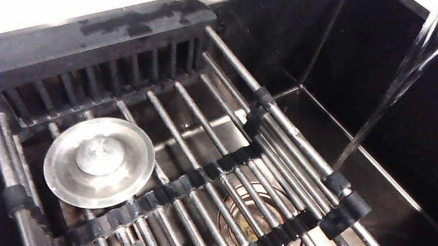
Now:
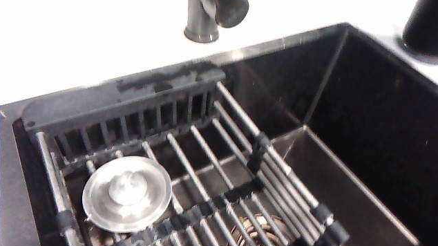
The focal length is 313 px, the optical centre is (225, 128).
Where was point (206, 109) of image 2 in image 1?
[194, 61]
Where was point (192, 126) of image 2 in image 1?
[177, 82]
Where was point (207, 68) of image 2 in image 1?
[194, 7]
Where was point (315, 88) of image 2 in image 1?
[315, 41]
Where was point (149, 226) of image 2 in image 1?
[129, 200]
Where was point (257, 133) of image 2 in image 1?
[256, 89]
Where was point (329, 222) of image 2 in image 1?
[345, 194]
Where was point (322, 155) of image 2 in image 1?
[319, 116]
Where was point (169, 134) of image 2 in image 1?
[150, 91]
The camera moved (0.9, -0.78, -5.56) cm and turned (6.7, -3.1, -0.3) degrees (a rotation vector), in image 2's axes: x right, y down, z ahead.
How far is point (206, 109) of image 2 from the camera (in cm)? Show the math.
In image 1: (194, 61)
Lens distortion: small
Corrected for the turn = (194, 61) rotated by (-6.7, 3.1, 0.3) degrees = (212, 99)
Parallax in y = 99 - 109 = -10 px
Pixels from centre = 99 - 128 = -29 px
Depth = (focal length * move down - pixels from centre * move ahead) / parallax = (313 * (-0.78) - (-29) * (-5.56)) / (-10) = (-244.14 - 161.24) / (-10) = -405.38 / (-10) = 40.5 cm
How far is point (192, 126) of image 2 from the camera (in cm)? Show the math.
In image 1: (177, 82)
Lens distortion: small
Corrected for the turn = (177, 82) rotated by (-6.7, 3.1, 0.3) degrees = (195, 119)
Parallax in y = 119 - 126 = -7 px, too small to triangulate
Depth ~ 40.0 cm
